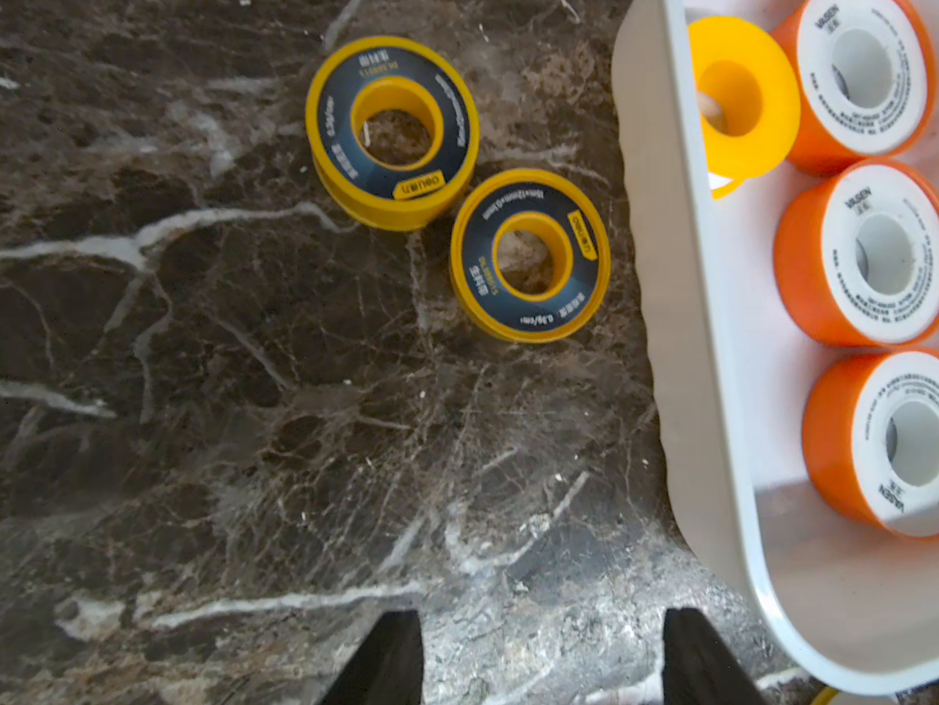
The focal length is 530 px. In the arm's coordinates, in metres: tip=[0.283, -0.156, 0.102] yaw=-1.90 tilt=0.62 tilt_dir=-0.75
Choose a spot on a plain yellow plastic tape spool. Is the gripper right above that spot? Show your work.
Plain yellow plastic tape spool: pixel (741, 68)
Where the gripper would land: (463, 514)
Offset right in the picture ≈ 0.097 m
Offset up in the picture ≈ 0.152 m
Picture right, in the arm's axes = (cos(yaw), sin(yaw)) = (cos(-1.90), sin(-1.90)) = (-0.323, -0.946)
Picture up, in the arm's axes = (-sin(yaw), cos(yaw)) = (0.946, -0.323)
Move = offset right * picture right + offset up * picture up = 0.097 * (-0.323, -0.946) + 0.152 * (0.946, -0.323) = (0.112, -0.141) m
New position = tip + move = (0.283, -0.156) + (0.112, -0.141) = (0.395, -0.297) m
Distance to move = sqrt(0.112^2 + (-0.141)^2) = 0.180 m
Lined up (within 0.02 m)? 0.180 >= 0.02, so no
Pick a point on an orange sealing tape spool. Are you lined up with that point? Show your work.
Orange sealing tape spool: pixel (856, 42)
Where the gripper would land: (463, 514)
Offset right in the picture ≈ 0.155 m
Offset up in the picture ≈ 0.174 m
Picture right, in the arm's axes = (cos(yaw), sin(yaw)) = (cos(-1.90), sin(-1.90)) = (-0.323, -0.946)
Picture up, in the arm's axes = (-sin(yaw), cos(yaw)) = (0.946, -0.323)
Move = offset right * picture right + offset up * picture up = 0.155 * (-0.323, -0.946) + 0.174 * (0.946, -0.323) = (0.115, -0.203) m
New position = tip + move = (0.283, -0.156) + (0.115, -0.203) = (0.398, -0.359) m
Distance to move = sqrt(0.115^2 + (-0.203)^2) = 0.233 m
Lined up (within 0.02 m)? 0.233 >= 0.02, so no
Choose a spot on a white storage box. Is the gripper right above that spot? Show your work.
White storage box: pixel (887, 612)
Where the gripper would land: (463, 514)
Offset right in the picture ≈ 0.139 m
Offset up in the picture ≈ -0.031 m
Picture right, in the arm's axes = (cos(yaw), sin(yaw)) = (cos(-1.90), sin(-1.90)) = (-0.323, -0.946)
Picture up, in the arm's axes = (-sin(yaw), cos(yaw)) = (0.946, -0.323)
Move = offset right * picture right + offset up * picture up = 0.139 * (-0.323, -0.946) + (-0.031) * (0.946, -0.323) = (-0.074, -0.121) m
New position = tip + move = (0.283, -0.156) + (-0.074, -0.121) = (0.209, -0.277) m
Distance to move = sqrt((-0.074)^2 + (-0.121)^2) = 0.142 m
Lined up (within 0.02 m)? 0.142 >= 0.02, so no
